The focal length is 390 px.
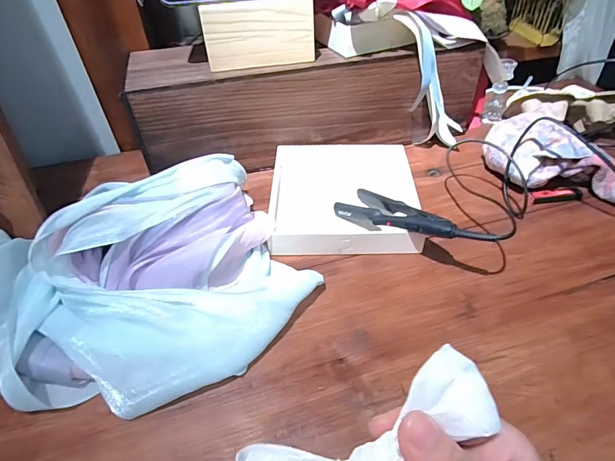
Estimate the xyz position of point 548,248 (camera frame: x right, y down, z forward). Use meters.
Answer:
(0.319, 0.025, 0.505)

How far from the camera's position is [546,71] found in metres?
0.919

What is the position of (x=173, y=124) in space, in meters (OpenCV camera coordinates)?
(-0.195, -0.154, 0.580)

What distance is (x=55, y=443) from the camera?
371mm

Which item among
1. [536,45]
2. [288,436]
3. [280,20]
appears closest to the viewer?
[288,436]

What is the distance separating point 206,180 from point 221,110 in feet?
0.469

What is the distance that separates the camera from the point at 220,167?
1.686ft

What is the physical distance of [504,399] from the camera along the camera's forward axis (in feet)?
1.255

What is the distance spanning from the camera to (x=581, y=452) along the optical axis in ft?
1.113

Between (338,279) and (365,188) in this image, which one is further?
(365,188)

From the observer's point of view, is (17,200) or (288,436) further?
(17,200)

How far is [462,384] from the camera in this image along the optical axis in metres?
0.176

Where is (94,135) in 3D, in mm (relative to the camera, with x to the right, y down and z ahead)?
(-395, -177, 745)

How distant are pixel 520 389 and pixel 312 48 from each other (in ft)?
1.663

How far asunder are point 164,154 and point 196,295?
10.40 inches

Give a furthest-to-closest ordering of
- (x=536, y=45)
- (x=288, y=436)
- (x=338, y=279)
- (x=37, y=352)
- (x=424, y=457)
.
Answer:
(x=536, y=45) > (x=338, y=279) > (x=37, y=352) > (x=288, y=436) > (x=424, y=457)

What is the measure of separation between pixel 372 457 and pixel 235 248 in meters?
0.325

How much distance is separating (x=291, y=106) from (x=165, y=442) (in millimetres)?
467

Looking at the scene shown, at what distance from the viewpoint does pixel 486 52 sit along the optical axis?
66.8 cm

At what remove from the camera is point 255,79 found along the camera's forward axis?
569 millimetres

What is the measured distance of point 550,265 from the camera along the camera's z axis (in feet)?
1.594

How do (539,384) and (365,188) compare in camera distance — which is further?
(365,188)

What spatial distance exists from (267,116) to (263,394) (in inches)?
15.81
